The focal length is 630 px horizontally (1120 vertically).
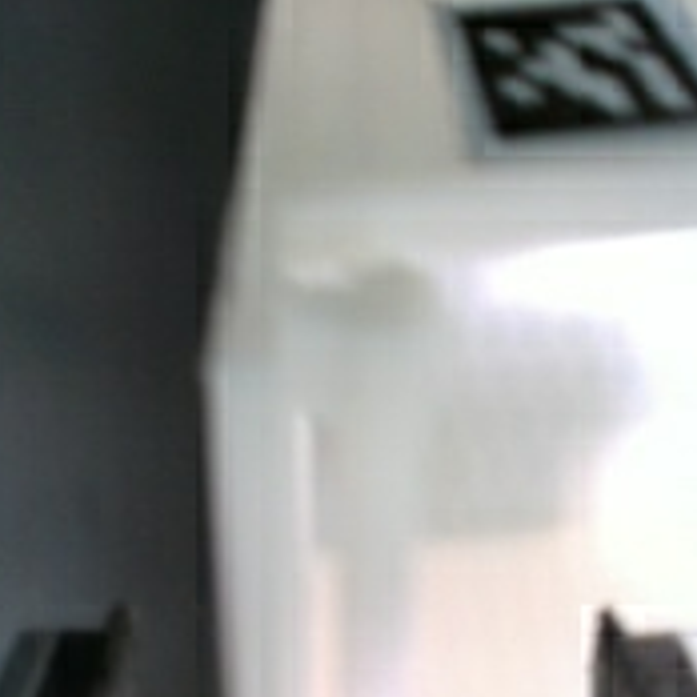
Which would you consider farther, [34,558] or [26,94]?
[34,558]

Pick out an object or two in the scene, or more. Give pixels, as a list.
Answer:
- blurred white block [478,342]

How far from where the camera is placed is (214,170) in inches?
3.86

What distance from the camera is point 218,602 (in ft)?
0.423

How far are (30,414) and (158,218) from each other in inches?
1.33

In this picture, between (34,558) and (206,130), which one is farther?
(34,558)

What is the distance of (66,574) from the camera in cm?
12.4

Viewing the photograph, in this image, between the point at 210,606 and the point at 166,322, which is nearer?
the point at 166,322

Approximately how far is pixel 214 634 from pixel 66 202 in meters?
0.060

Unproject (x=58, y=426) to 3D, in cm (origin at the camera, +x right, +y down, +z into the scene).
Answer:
(-5.2, 0.8, 11.2)

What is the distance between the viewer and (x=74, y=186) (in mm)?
98

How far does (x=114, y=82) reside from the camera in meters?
0.093

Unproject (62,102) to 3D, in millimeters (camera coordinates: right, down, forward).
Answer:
(-43, -21, 93)

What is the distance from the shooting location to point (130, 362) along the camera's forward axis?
10.9cm

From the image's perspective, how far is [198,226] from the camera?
0.331 feet

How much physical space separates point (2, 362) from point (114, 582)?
3.3 cm

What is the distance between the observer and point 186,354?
0.109m
